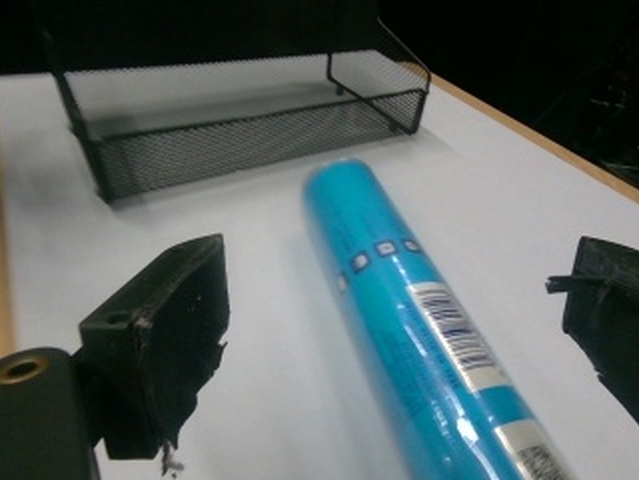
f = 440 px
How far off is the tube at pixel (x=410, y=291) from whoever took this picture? about 8.3 inches
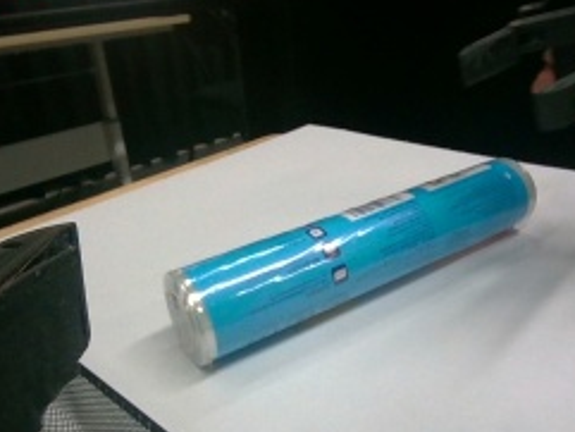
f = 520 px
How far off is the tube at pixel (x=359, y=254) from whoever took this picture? about 13.4 inches
